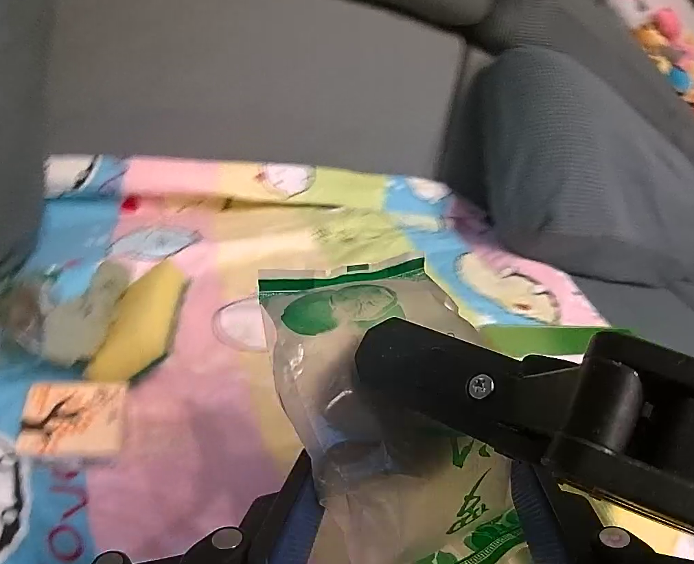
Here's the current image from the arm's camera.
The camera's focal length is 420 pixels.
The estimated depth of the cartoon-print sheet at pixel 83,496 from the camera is 18.4cm.
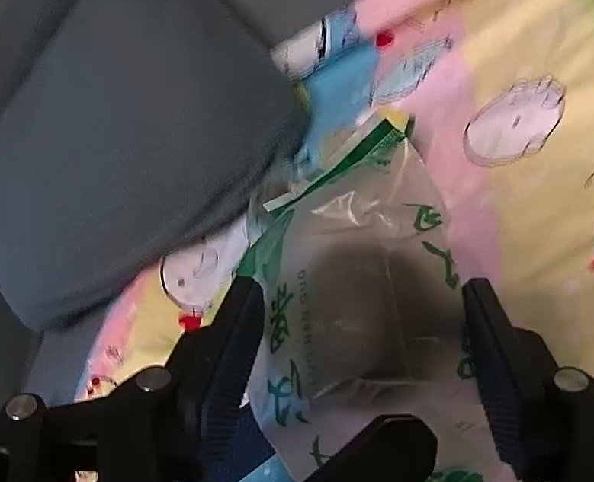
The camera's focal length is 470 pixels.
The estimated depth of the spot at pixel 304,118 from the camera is 52.9cm.
